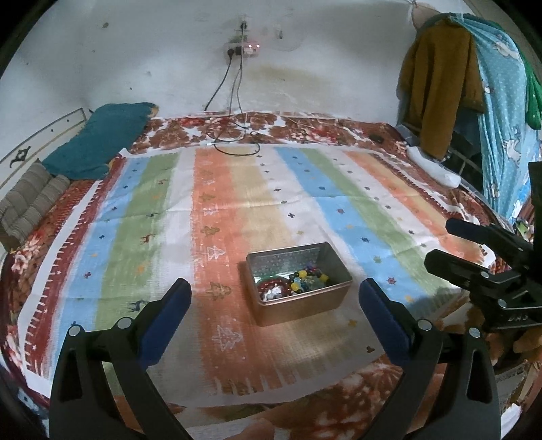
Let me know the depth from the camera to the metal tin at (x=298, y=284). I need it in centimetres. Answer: Approximately 33.1 centimetres
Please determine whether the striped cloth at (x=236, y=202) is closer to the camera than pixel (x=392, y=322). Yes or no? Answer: No
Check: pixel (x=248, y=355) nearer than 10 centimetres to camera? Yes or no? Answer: No
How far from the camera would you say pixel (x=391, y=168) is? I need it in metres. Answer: Approximately 0.873 metres
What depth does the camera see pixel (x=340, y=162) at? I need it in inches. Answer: Approximately 31.8 inches
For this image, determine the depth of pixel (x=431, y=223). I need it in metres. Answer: Approximately 0.545 metres
